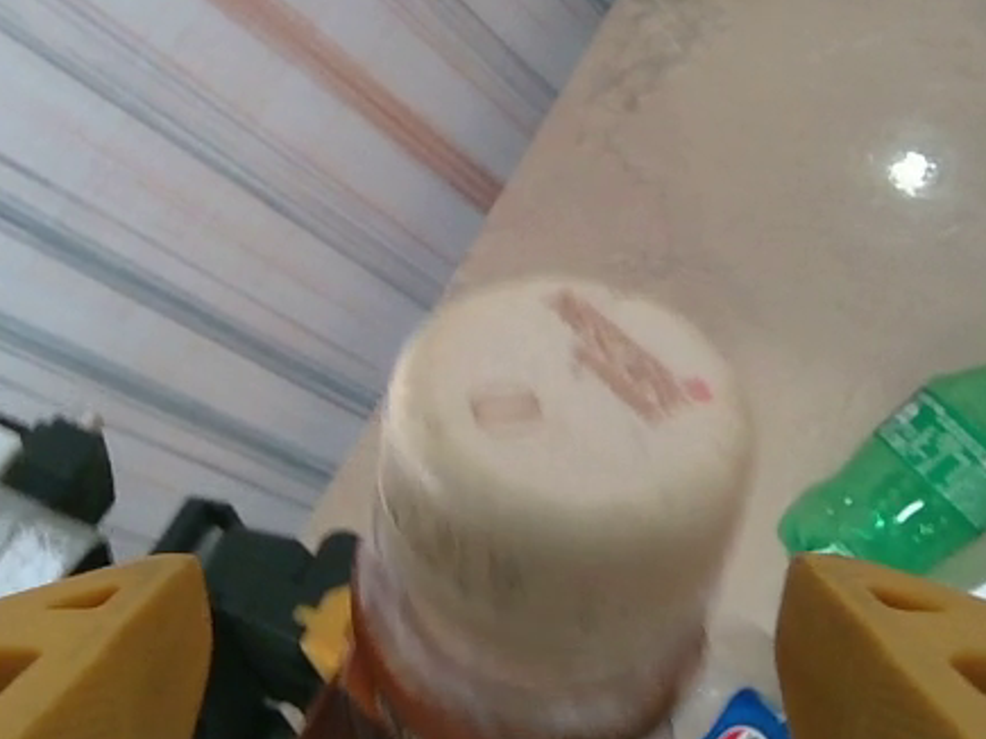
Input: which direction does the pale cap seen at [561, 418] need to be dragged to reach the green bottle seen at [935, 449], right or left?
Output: right
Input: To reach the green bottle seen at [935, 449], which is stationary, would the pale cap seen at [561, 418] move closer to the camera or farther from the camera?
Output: farther
